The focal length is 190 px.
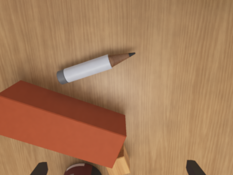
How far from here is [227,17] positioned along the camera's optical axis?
229 millimetres

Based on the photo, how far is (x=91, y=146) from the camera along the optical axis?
0.228 meters

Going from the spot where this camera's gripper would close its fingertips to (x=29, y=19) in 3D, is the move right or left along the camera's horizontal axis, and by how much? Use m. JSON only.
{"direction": "left", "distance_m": 0.109}

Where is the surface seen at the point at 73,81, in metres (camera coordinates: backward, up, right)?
(-0.259, 0.008, -0.061)

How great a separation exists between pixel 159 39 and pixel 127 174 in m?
0.224

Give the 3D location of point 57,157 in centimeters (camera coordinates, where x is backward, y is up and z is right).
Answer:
(-30.3, -11.3, -9.7)

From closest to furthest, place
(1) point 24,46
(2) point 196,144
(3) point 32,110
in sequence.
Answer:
(3) point 32,110, (1) point 24,46, (2) point 196,144

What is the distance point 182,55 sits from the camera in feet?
0.803

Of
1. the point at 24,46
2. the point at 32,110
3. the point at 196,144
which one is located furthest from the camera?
the point at 196,144

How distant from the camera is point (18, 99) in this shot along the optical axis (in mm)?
215

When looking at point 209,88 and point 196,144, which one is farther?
point 196,144

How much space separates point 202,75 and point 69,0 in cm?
19.7

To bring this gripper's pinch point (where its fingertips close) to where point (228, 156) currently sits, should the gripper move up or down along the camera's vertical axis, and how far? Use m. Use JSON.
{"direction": "down", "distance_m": 0.053}

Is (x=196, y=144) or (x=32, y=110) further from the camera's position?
(x=196, y=144)

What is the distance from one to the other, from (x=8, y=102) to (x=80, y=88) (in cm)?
9.0

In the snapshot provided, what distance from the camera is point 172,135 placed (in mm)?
286

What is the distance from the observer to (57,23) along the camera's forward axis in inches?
9.20

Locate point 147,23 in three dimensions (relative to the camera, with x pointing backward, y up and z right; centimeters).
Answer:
(-23.2, 8.0, 3.9)

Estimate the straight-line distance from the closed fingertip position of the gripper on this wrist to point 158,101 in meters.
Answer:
0.149

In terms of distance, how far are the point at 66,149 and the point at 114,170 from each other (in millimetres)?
84

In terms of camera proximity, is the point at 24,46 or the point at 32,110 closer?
the point at 32,110

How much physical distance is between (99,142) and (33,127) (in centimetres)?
8.1

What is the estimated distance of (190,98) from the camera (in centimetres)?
26.5

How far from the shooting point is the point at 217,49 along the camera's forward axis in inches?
9.52

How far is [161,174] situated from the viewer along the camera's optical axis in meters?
0.313

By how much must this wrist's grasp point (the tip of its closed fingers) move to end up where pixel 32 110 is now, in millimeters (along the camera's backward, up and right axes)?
(-76, 31, -97)

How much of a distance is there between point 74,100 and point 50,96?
3.3cm
